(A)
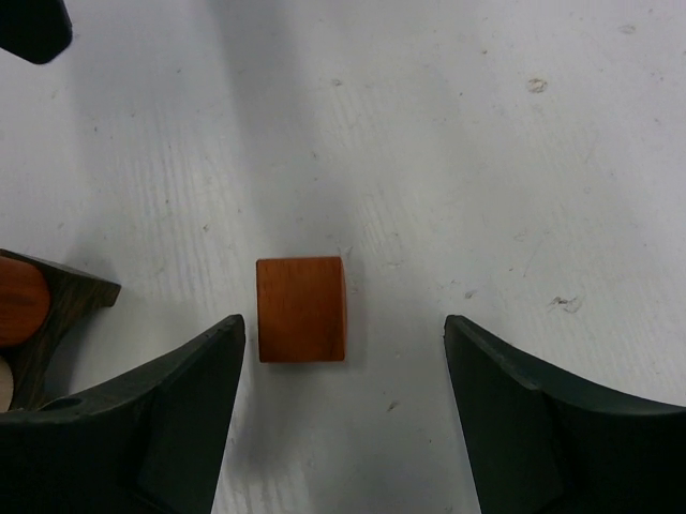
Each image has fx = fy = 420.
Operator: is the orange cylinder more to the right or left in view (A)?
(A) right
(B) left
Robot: (B)
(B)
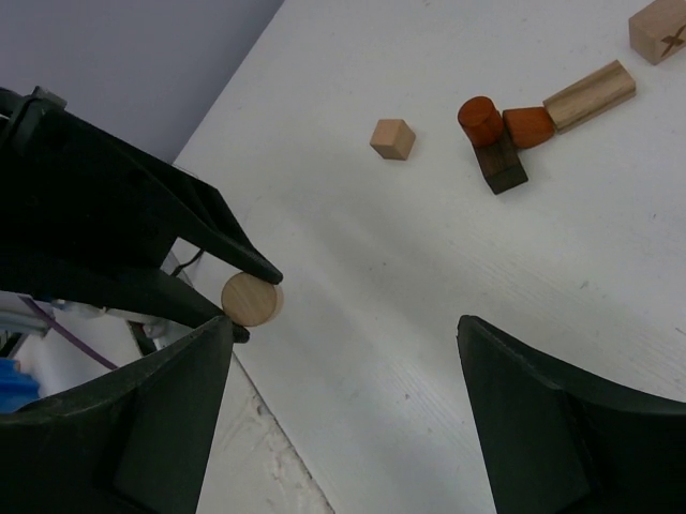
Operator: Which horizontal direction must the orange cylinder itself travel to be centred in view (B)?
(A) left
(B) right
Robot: (A)
